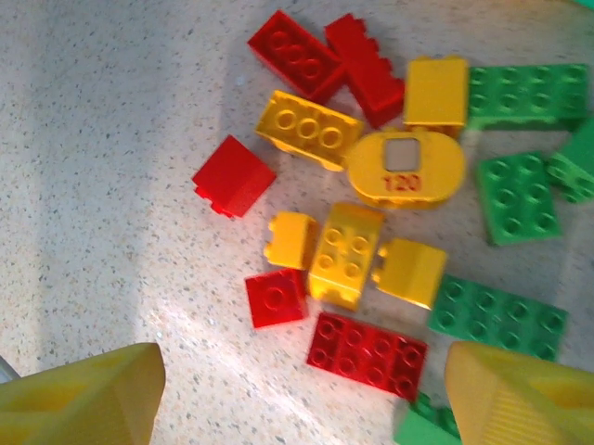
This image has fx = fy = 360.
Compute the lateral displacement of the flat red brick from the center of the fingertips. No need to be exact.
4 cm to the right
What's the forward offset of the flat red brick from the fingertips along the tool axis? No need to be exact.
8 cm
